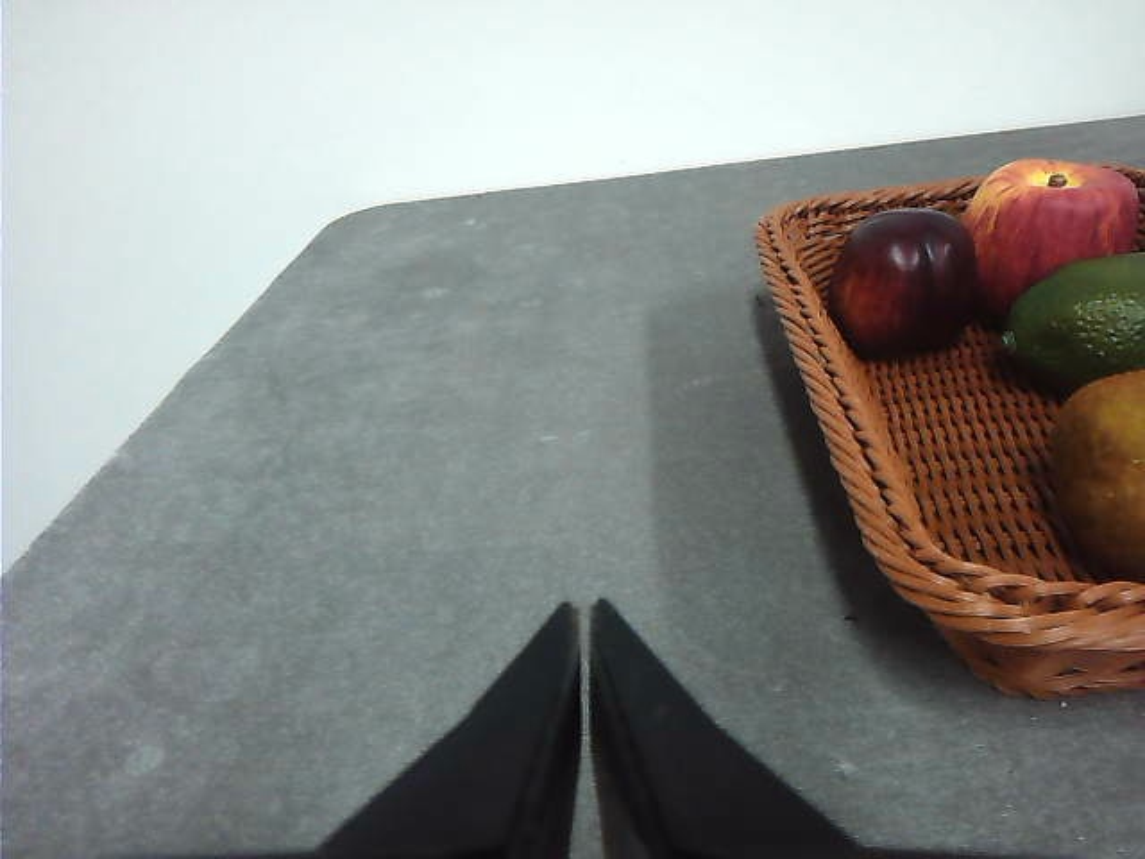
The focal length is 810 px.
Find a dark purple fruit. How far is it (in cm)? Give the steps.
Pixel: (902, 276)
Opposite edges: (891, 209), (912, 353)
Apparent size = sqrt((912 - 891)^2 + (353 - 209)^2) = 146 px
Real size: about 6.3 cm
Distance from the camera = focal length * real size / apparent size = 810 * 6.3 / 146 = 35.0 cm
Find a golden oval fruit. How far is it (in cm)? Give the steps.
Pixel: (1101, 471)
Opposite edges: (1096, 382), (1096, 568)
Apparent size = 568 - 382 = 186 px
Real size: about 5.7 cm
Distance from the camera = focal length * real size / apparent size = 810 * 5.7 / 186 = 24.8 cm
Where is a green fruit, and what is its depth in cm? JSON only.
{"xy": [1083, 323], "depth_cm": 30.5}
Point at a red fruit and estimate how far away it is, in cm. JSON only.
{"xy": [1052, 219], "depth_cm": 33.6}
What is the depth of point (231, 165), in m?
0.71
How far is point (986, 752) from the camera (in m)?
0.22
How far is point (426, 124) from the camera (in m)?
0.68
